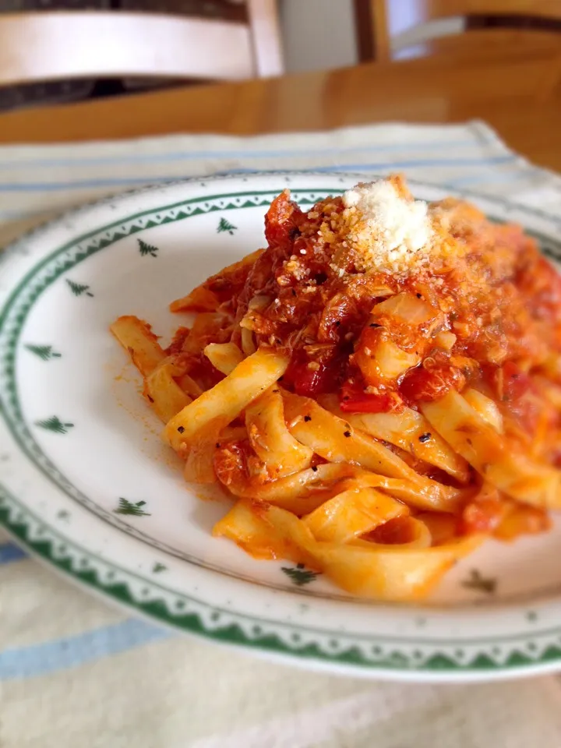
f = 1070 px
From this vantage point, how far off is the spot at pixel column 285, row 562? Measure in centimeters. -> Depth: 34.4 cm.
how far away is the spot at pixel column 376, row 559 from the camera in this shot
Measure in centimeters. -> 33.5 cm, roughly.
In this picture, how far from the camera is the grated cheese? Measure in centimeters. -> Somewhere near 35.1 cm.
